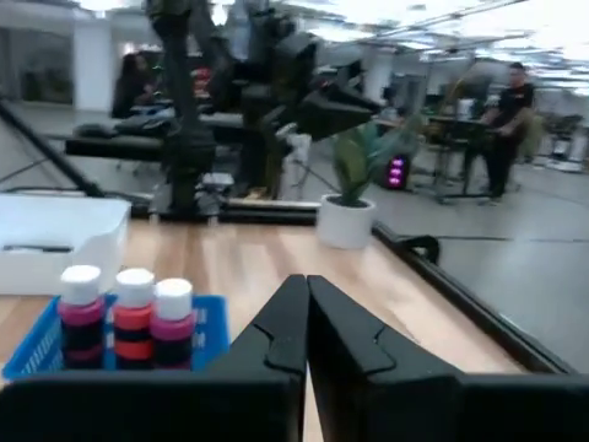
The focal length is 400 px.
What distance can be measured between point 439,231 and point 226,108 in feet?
10.692

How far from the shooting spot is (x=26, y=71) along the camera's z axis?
374.0cm

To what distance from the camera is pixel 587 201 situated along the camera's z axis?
4864 mm

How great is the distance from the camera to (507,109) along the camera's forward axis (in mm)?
4239

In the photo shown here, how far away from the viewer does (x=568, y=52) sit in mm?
4302

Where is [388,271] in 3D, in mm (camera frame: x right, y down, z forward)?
(146, 80, 634)

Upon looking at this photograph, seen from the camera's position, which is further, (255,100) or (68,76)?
(68,76)

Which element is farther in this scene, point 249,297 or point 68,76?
point 68,76

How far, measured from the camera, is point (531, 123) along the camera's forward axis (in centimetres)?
424.3

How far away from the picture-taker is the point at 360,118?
1.548 ft

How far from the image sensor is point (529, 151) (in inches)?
172.51

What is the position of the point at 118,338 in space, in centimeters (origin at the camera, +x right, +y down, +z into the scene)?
(-13.8, 9.2, 30.3)

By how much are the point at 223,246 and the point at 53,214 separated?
253mm

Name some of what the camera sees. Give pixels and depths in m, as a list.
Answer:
- person (511, 111): 4.217 m

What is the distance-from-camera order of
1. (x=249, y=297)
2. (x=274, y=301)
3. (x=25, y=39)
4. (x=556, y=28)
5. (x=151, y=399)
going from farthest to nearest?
(x=556, y=28) > (x=25, y=39) > (x=249, y=297) > (x=274, y=301) > (x=151, y=399)

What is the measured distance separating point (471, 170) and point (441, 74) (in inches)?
43.94

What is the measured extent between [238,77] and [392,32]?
13.823ft

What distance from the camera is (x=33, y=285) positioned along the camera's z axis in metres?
0.430
